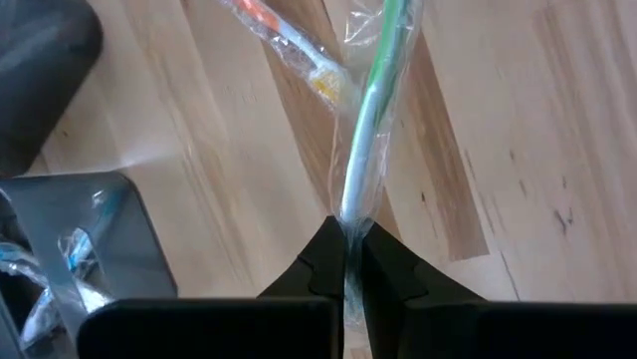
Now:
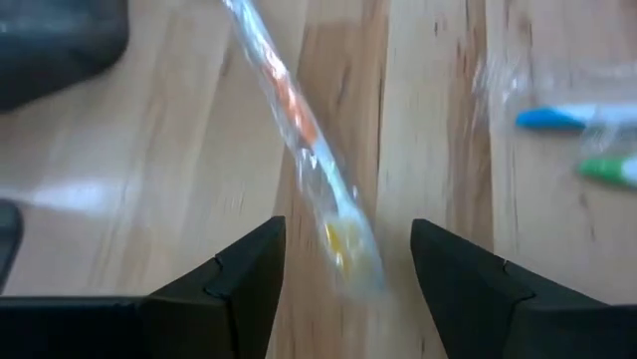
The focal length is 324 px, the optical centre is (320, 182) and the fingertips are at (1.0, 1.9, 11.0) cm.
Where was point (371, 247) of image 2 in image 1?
[346, 78]
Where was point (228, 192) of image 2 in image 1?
[242, 92]
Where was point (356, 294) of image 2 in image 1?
[347, 109]
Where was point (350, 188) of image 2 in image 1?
[317, 47]
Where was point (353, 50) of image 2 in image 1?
out of view
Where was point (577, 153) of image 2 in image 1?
out of view
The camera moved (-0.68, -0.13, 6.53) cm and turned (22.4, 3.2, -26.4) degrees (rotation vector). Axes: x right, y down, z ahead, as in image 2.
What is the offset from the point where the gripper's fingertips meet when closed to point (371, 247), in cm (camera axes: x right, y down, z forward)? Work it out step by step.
In image 1: (346, 78)
Lens distortion: small
With the camera's turn undone = (346, 78) rotated by (-22.4, -3.2, 26.4) degrees = (341, 221)
Parallax in x = 341 - 371 = -30 px
Pixels from centre = 341 - 320 = 21 px
Depth = (focal length × move right - pixels from centre × move ahead) / parallax = (324 × (-0.68) - 21 × 6.53) / (-30) = (-220.32 - 137.13) / (-30) = -357.45 / (-30) = 11.9 cm
Right of the camera = (x - centre x) × depth / focal length = (371 - 320) × 11.9 / 324 = 1.9 cm
Down from the camera = (y - centre y) × depth / focal length = (247 - 182) × 11.9 / 324 = 2.4 cm
Offset = (right, down, depth) - fingertips = (1.9, 2.4, 11.9) - (1.0, 1.9, 11.0) = (0.9, 0.5, 0.9) cm
Is that point where the fingertips would close? maybe
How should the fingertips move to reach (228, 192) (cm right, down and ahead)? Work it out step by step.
In image 1: (242, 92)
Lens distortion: small
With the camera's turn undone = (242, 92) rotated by (-22.4, -3.2, 26.4) degrees = (246, 188)
Parallax in x = 246 - 228 = 18 px
Pixels from centre = 246 - 320 = -74 px
Depth = (focal length × move right - pixels from centre × move ahead) / parallax = (324 × (-0.68) - (-74) × 6.53) / 18 = (-220.32 - (-483.22)) / 18 = 262.9 / 18 = 14.6 cm
Right of the camera = (x - centre x) × depth / focal length = (228 - 320) × 14.6 / 324 = -4.1 cm
Down from the camera = (y - centre y) × depth / focal length = (192 - 182) × 14.6 / 324 = 0.5 cm
Offset = (right, down, depth) - fingertips = (-4.1, 0.5, 14.6) - (1.0, 1.9, 11.0) = (-5.1, -1.4, 3.6) cm
Is that point where the fingertips would close? no
